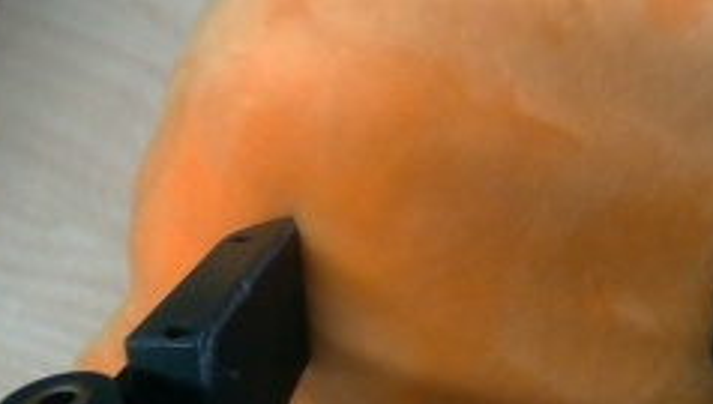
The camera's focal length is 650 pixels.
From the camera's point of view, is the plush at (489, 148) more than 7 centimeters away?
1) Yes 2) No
1) Yes
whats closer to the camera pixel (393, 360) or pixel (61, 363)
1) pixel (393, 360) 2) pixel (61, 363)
1) pixel (393, 360)
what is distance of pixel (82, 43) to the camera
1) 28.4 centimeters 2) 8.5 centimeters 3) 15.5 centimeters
1) 28.4 centimeters
